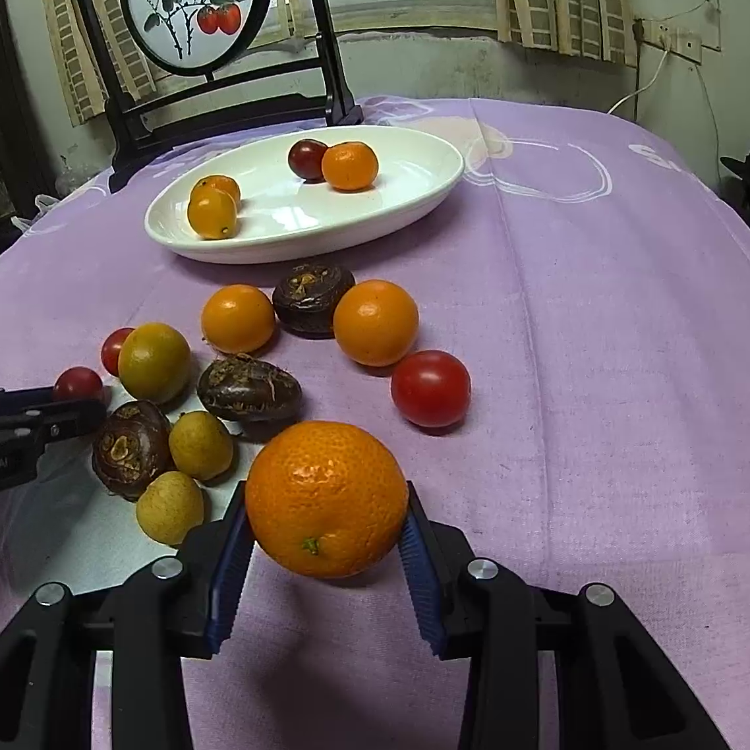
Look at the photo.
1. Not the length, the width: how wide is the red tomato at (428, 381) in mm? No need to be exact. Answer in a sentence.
Edge to edge, the red tomato at (428, 381) spans 30 millimeters.
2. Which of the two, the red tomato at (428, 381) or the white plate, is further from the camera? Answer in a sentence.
When the red tomato at (428, 381) and the white plate are compared by camera distance, the farther is the white plate.
